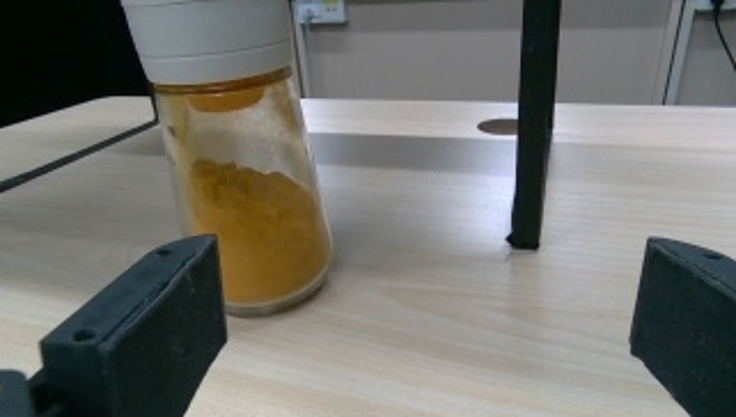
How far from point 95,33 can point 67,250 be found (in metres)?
1.28

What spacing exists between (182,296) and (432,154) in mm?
413

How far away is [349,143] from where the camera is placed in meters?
0.52

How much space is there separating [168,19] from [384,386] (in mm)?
176

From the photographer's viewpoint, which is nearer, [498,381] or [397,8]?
[498,381]

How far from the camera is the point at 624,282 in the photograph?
0.879ft

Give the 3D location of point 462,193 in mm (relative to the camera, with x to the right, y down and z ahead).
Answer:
(73, -12, 389)

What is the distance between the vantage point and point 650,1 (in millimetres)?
1280

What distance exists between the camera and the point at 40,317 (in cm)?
27.6

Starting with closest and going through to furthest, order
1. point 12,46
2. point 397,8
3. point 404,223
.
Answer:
1. point 404,223
2. point 12,46
3. point 397,8

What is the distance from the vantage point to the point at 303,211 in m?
0.26

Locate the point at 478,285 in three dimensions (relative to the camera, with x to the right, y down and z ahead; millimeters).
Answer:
(62, 43, 278)

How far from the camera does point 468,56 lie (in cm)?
150.9

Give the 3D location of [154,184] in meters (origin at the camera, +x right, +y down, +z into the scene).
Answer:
(-0.191, -0.021, 0.452)

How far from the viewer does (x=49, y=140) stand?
59.1 cm

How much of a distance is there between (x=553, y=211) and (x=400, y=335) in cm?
16.8

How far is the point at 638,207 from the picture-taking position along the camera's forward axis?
13.67 inches

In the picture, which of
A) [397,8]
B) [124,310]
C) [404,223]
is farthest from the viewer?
[397,8]

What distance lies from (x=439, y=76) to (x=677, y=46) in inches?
25.70

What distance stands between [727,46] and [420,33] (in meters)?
0.83

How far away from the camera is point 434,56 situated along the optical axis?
1548 millimetres

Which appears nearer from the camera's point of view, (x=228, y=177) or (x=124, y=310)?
(x=124, y=310)
